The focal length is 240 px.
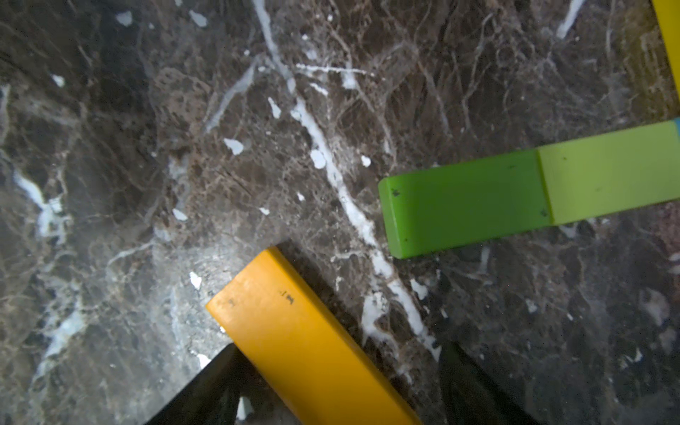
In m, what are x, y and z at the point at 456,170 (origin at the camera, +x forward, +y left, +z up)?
(0.092, -0.046, 0.017)

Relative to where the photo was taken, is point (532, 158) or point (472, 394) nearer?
point (472, 394)

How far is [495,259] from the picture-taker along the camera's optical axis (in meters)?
0.10

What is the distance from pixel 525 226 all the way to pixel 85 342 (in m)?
0.18

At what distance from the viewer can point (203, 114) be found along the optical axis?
10.2 cm

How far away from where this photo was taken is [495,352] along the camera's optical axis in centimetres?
10.3

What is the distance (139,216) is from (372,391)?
0.367 feet

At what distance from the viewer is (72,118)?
0.324ft

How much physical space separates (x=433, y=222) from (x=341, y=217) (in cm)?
3.7

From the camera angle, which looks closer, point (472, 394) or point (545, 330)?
point (472, 394)

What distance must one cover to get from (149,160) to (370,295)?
0.350 ft

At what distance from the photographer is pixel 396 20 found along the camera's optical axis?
0.11m

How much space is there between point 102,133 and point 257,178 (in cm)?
6.6

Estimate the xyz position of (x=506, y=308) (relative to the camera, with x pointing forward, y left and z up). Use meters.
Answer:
(0.104, -0.075, -0.037)

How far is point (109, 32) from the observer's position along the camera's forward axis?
0.332ft

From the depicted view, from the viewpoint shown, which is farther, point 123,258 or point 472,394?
point 123,258

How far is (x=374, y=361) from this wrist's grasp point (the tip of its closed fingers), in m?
0.02

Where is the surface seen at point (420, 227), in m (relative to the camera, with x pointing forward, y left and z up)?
(0.089, -0.031, -0.003)

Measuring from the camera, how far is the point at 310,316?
86 mm

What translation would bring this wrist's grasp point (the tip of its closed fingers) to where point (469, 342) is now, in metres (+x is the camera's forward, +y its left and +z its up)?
(0.007, -0.057, 0.001)

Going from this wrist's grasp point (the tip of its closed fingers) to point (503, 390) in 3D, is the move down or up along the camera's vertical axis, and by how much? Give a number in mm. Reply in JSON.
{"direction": "down", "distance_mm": 19}

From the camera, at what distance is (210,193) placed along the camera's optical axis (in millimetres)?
100

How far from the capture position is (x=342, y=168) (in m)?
0.10

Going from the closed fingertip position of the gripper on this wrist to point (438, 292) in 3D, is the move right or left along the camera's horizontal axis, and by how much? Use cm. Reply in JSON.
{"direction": "right", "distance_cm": 4.3}

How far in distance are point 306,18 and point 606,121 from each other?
145mm
